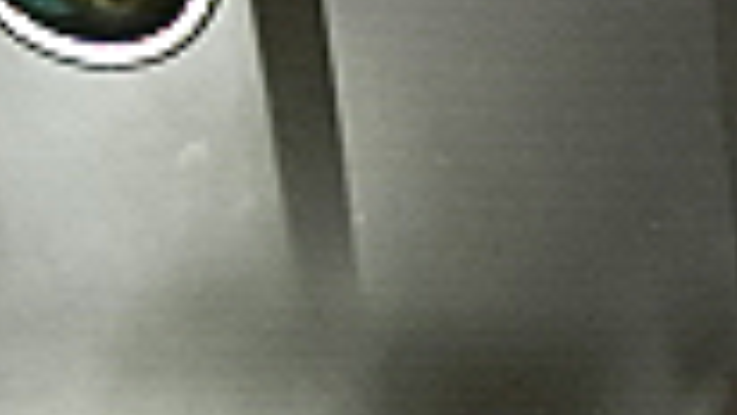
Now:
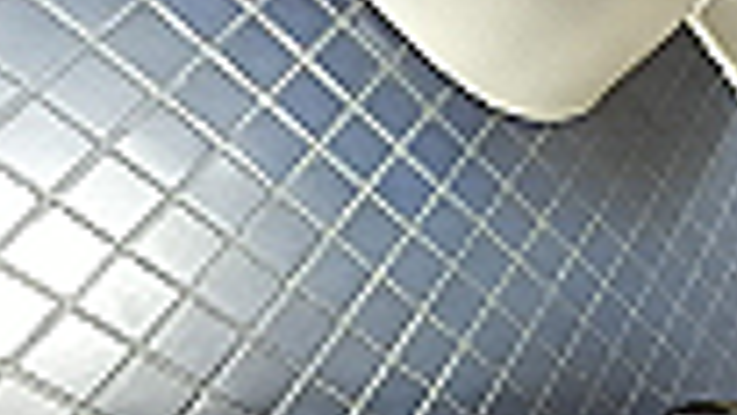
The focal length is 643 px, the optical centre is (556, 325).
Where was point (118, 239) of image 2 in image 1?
out of view
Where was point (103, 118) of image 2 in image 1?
out of view
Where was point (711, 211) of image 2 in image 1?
out of view
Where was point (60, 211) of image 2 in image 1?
out of view
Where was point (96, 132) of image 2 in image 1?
out of view
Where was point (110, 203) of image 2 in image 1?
out of view
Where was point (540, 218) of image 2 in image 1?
out of view
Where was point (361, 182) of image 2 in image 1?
out of view
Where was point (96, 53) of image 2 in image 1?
out of view
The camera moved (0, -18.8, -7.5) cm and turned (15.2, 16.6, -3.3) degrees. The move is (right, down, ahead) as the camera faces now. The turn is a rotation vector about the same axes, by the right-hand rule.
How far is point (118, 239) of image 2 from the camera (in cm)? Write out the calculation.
Same point in image 1: out of view, so can't triangulate
Estimated depth: about 45.8 cm
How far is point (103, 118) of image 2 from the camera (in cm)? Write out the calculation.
Same point in image 1: out of view, so can't triangulate
Estimated depth: about 45.9 cm
